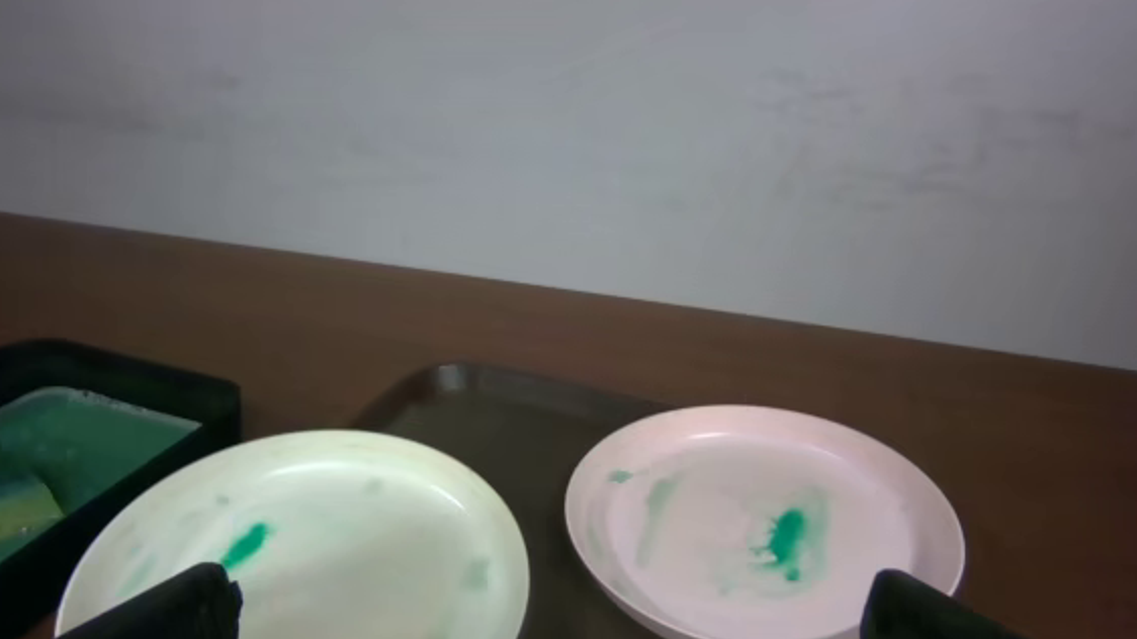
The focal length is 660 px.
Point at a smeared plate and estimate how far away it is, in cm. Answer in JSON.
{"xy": [361, 534], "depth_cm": 33.0}
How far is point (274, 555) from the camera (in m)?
0.313
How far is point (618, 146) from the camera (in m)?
0.584
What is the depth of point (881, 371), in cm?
52.9
